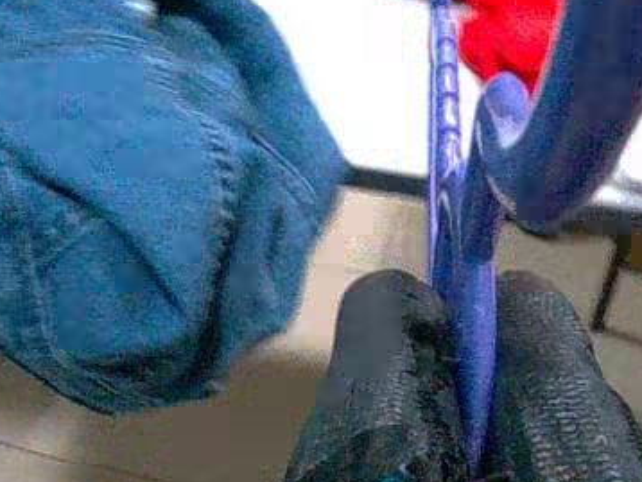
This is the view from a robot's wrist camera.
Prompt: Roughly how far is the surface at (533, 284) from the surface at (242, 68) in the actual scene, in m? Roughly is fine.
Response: About 0.31 m.

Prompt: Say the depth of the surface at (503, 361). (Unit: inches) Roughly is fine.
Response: About 3 in.

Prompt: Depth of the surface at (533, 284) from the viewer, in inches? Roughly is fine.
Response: About 3 in.

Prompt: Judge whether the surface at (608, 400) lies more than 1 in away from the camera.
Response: Yep.

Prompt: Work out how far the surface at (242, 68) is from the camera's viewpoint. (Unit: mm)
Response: About 373 mm.

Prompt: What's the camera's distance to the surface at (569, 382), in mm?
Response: About 64 mm.

